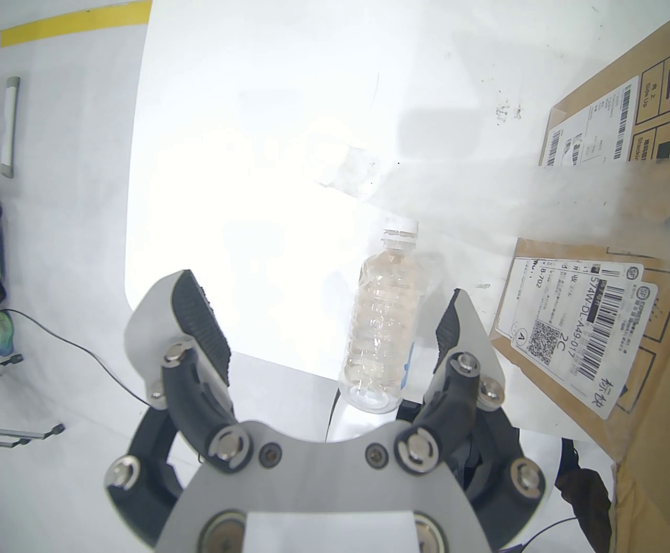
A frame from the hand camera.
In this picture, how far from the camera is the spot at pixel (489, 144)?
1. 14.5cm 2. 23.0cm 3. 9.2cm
2
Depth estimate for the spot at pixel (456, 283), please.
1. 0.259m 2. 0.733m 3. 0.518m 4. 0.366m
1
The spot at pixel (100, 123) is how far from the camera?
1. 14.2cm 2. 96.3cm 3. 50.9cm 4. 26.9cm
2
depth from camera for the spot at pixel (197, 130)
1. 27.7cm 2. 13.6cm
1
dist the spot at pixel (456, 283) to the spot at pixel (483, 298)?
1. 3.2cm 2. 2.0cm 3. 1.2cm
1
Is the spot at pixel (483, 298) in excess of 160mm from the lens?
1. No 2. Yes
2
